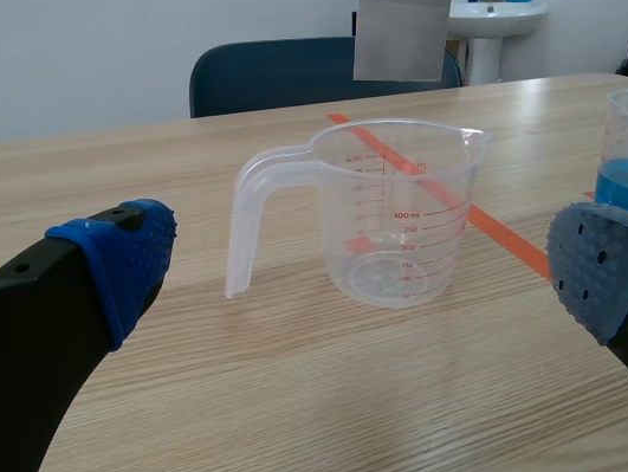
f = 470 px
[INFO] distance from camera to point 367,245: 9.3 in
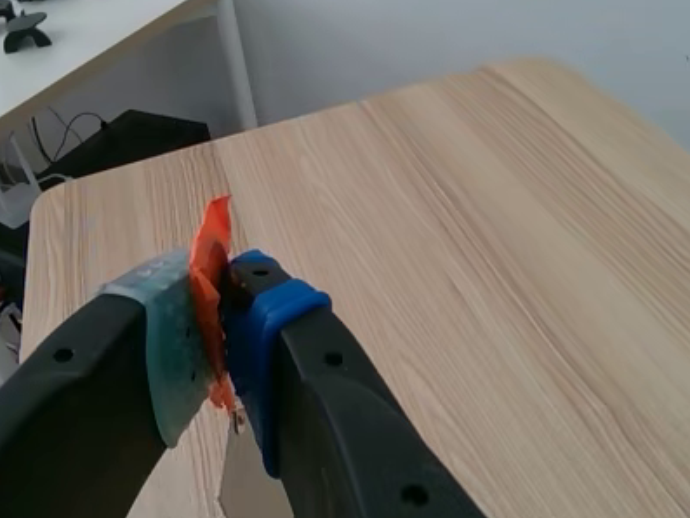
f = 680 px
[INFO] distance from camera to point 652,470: 15.8 in
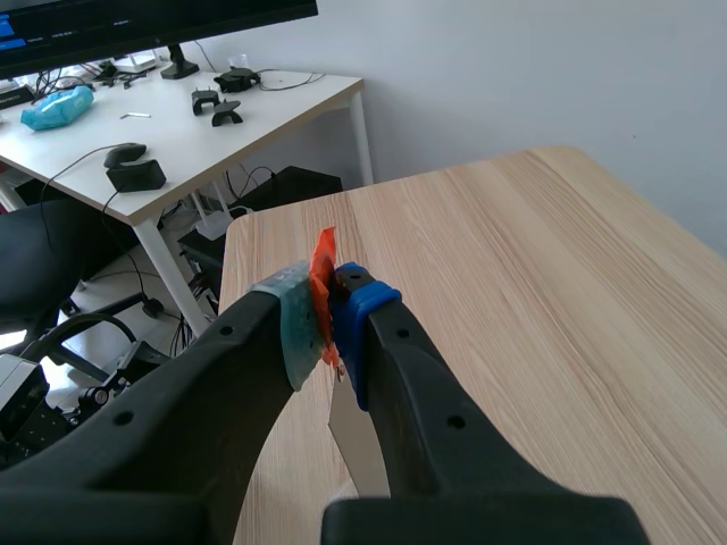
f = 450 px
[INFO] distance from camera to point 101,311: 61.1 in
